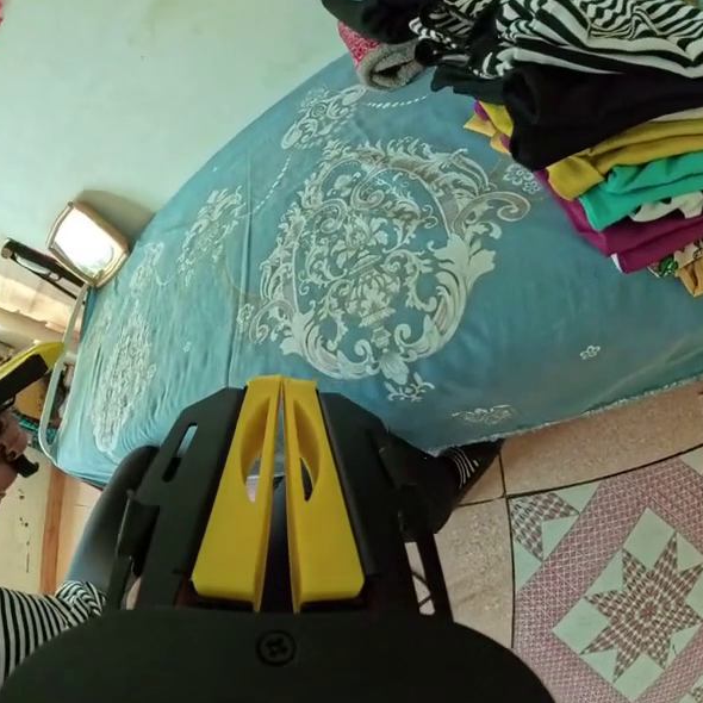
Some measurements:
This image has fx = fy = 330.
distance from camera to pixel (418, 109)? Roughly is fine. 0.52 meters.
How far is pixel (368, 381) from where the picture was taken? Roughly is fine. 0.39 meters.
Checking: how far is pixel (73, 517) from my camera right now? Roughly is fine. 2.14 meters.
What is the distance between pixel (117, 254) and pixel (73, 517), measured point to point? Roughly is fine. 2.70 meters.
Find the distance between pixel (228, 313) and the camera. Roughly is fine. 0.59 meters.
Could you figure out which of pixel (49, 485) and pixel (117, 254) is farther away? Pixel (49, 485).
Say the depth of pixel (97, 403). Roughly is fine. 0.87 meters.
Using depth, how far is pixel (97, 403) from pixel (49, 485)? Roughly is fine. 2.84 meters.
